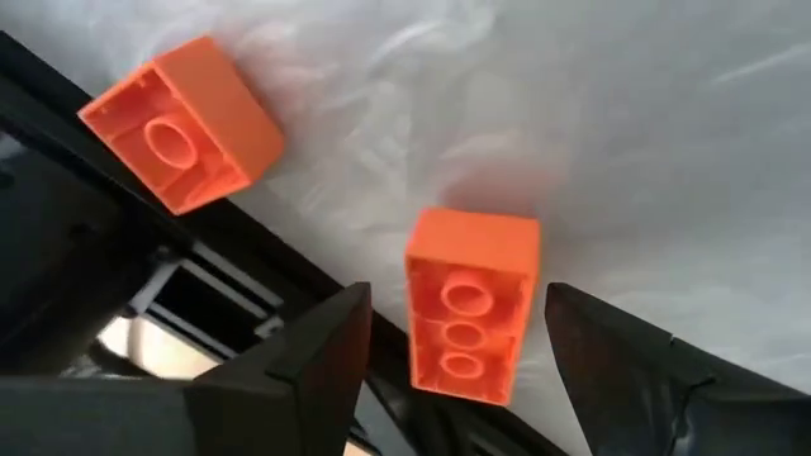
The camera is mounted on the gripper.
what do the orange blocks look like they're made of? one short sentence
They look like molded plastic.
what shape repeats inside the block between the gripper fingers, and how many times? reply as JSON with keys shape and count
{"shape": "ring", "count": 3}
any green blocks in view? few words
No, none in view.
check: width of the orange block at (472,304) < 70mm? (yes/no)
Yes
